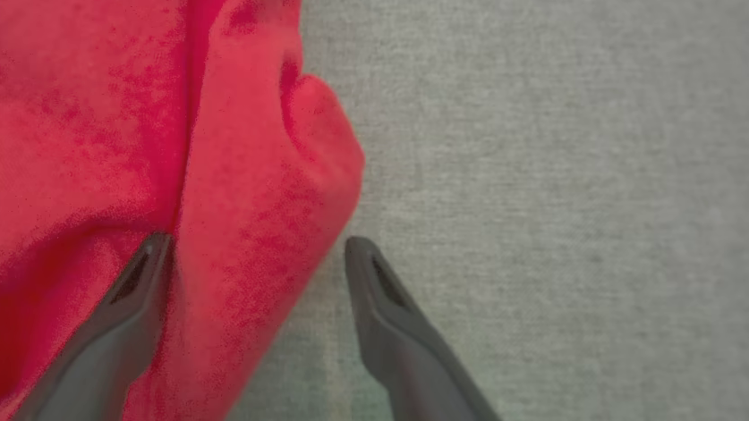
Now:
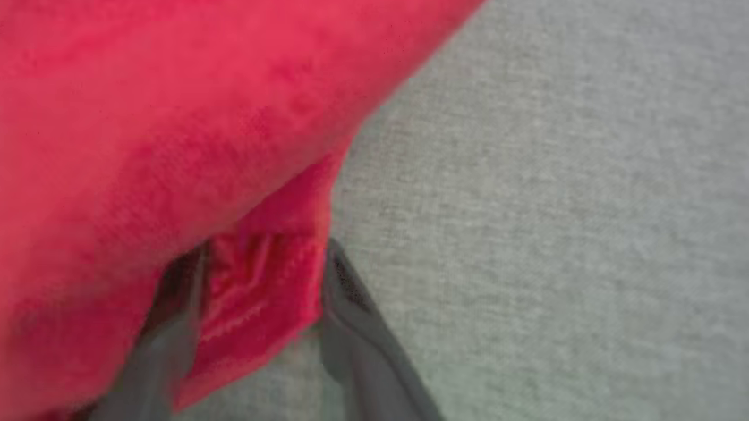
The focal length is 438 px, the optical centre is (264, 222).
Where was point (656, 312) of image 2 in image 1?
[357, 49]
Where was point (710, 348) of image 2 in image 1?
[395, 62]
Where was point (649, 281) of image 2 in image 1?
[352, 34]
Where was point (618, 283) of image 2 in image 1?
[331, 39]
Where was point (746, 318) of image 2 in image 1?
[423, 41]
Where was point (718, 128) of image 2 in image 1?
out of view
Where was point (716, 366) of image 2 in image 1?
[399, 71]
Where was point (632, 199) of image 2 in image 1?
out of view
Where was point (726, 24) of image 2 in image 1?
out of view
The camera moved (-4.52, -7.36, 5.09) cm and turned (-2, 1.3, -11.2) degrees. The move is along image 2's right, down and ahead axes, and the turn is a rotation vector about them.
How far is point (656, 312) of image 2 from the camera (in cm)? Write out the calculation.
Same point in image 1: (357, 49)
Lens distortion: too large to triangulate
Depth ≈ 8.9 cm
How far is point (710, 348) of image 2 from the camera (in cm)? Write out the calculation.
Same point in image 1: (395, 62)
Lens distortion: too large to triangulate
Depth ≈ 8.7 cm
